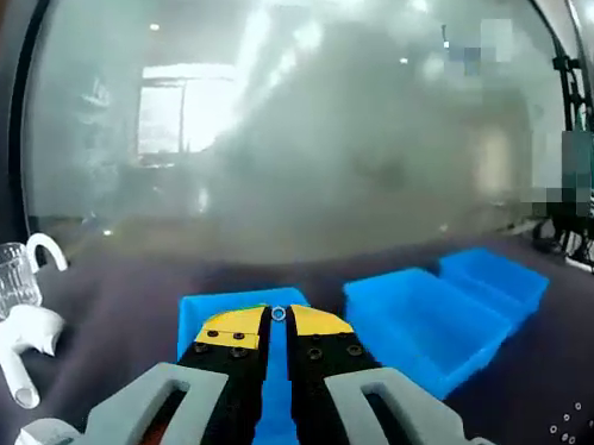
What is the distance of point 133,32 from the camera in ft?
0.86

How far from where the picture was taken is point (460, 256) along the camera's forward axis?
1.106ft

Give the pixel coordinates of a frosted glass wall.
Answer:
[310, 116]

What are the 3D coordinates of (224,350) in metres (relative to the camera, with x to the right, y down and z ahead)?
(-0.023, 0.043, 0.074)

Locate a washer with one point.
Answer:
[277, 312]

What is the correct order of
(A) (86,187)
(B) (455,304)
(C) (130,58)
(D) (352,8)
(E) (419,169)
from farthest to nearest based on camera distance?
1. (E) (419,169)
2. (D) (352,8)
3. (A) (86,187)
4. (C) (130,58)
5. (B) (455,304)

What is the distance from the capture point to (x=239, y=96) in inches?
14.02

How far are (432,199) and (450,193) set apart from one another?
7.6cm

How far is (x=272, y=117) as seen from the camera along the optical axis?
381 millimetres

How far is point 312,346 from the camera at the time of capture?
80mm

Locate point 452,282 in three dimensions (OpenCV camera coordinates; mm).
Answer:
(221, 89, 302)

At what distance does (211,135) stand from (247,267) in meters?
0.22

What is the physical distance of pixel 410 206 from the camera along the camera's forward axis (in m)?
0.52

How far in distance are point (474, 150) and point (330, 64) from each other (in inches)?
19.07

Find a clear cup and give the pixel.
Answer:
(8,277)

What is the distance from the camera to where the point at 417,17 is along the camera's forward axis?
0.40 meters

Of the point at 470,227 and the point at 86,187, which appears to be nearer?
the point at 86,187

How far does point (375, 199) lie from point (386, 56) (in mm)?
297

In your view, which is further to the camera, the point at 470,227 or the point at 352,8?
the point at 470,227

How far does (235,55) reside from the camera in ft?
1.09
